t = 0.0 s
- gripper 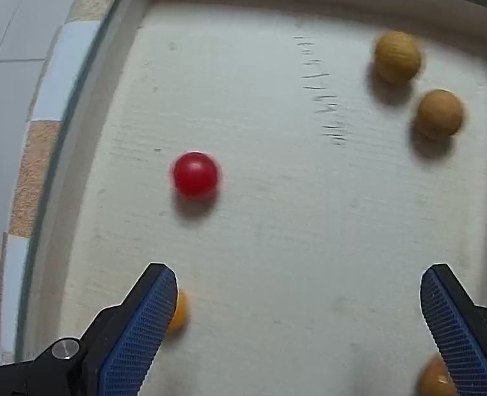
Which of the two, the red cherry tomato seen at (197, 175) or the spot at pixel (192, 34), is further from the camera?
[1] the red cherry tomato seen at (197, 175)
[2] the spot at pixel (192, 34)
2

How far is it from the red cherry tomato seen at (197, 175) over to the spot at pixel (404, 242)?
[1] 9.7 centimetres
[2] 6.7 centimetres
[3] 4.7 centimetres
1

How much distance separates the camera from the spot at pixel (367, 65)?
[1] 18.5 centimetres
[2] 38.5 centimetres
1

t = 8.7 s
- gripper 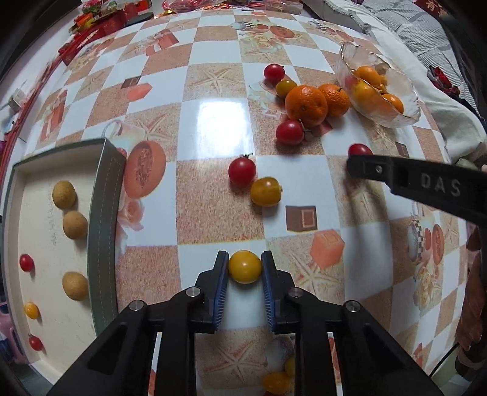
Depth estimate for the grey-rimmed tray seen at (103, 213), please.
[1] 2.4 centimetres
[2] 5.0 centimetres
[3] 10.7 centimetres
3

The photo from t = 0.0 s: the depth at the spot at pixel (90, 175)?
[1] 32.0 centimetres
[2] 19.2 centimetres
2

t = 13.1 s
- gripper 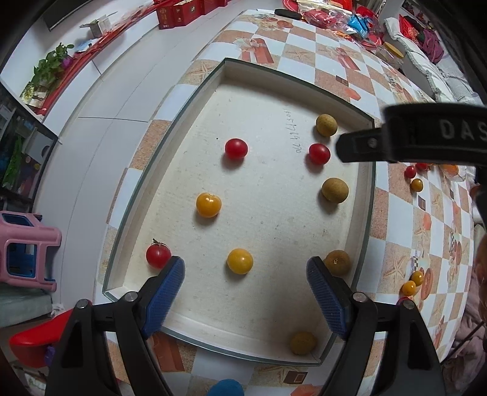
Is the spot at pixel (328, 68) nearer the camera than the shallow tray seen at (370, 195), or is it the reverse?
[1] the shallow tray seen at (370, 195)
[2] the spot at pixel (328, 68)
1

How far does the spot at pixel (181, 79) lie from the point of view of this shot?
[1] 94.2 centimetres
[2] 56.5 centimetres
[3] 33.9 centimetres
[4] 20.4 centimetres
4

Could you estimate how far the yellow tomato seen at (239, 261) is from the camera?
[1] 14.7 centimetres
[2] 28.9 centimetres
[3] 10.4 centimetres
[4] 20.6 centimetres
1

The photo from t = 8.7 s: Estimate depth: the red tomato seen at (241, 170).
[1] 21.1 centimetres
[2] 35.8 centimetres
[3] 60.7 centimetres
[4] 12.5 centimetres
4

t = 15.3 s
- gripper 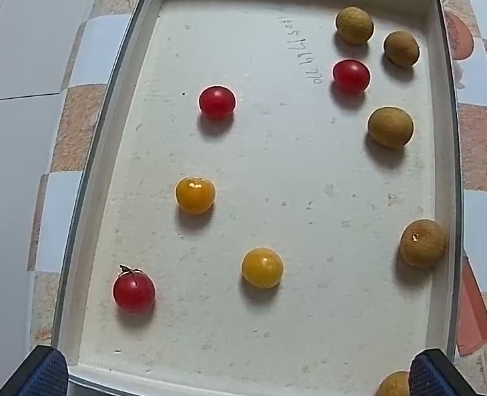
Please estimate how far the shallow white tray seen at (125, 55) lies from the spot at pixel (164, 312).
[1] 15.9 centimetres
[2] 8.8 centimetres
1

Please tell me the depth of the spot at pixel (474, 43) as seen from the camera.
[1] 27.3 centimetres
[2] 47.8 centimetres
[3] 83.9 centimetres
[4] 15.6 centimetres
1

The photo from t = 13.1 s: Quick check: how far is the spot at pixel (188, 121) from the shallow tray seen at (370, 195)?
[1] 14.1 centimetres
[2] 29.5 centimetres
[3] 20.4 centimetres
3

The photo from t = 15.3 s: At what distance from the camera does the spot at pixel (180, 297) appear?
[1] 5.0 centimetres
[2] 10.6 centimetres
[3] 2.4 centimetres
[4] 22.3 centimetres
4

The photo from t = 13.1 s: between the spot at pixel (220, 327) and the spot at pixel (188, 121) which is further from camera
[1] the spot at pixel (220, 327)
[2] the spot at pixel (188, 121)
2

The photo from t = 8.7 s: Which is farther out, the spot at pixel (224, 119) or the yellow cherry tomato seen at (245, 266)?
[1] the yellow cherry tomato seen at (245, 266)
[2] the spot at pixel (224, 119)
2

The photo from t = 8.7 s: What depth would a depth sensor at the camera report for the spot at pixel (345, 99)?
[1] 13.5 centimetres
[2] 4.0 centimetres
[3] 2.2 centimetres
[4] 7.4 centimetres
1

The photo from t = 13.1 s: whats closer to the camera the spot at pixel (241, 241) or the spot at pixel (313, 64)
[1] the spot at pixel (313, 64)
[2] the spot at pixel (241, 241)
2

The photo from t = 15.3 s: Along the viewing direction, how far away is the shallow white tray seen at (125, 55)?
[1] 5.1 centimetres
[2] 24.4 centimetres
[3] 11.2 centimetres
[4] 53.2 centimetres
2

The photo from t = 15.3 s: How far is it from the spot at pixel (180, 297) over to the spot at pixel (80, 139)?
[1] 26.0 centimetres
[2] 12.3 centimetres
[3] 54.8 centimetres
2

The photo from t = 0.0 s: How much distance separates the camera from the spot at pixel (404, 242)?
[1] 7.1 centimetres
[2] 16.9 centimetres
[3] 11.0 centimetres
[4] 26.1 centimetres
2

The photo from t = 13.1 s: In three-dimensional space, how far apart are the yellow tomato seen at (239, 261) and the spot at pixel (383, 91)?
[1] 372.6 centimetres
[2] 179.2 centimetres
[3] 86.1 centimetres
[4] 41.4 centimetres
4

